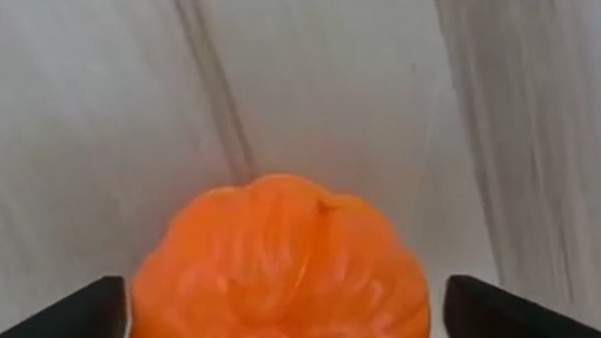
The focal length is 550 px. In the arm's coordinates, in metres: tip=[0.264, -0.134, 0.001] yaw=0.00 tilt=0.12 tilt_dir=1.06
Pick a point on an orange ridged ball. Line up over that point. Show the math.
Orange ridged ball: pixel (279, 328)
Going straight down, the gripper lands at: (291, 305)
Gap right in the picture ≈ -0.006 m
Gap up in the picture ≈ 0.008 m (measured in the arm's xy plane; from this camera angle, the point appears below the landing spot)
Picture right, in the arm's axes = (cos(yaw), sin(yaw)) = (cos(0.00), sin(0.00)) = (1.000, 0.000)
Picture up, in the arm's axes = (-sin(yaw), cos(yaw)) = (0.000, 1.000)
Move = gap right · picture right + gap up · picture up = -0.006 · (1.000, 0.000) + 0.008 · (0.000, 1.000) = (-0.006, 0.008) m
New position = tip + move = (0.264, -0.134) + (-0.006, 0.008) = (0.258, -0.126) m
Distance to move = √((-0.006)² + 0.008²) = 0.010 m
Lined up to begin with (within 0.02 m)? 0.010 < 0.02, so yes
